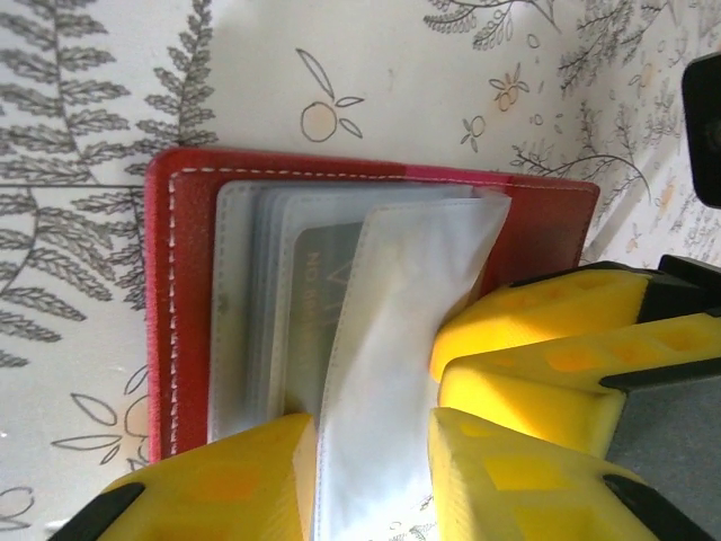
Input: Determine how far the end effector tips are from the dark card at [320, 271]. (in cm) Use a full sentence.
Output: The dark card at [320, 271] is located 3.6 cm from the end effector's fingertips.
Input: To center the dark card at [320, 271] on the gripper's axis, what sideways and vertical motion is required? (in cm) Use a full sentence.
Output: It's 1.1 cm to the left and 3.1 cm up in the gripper's frame.
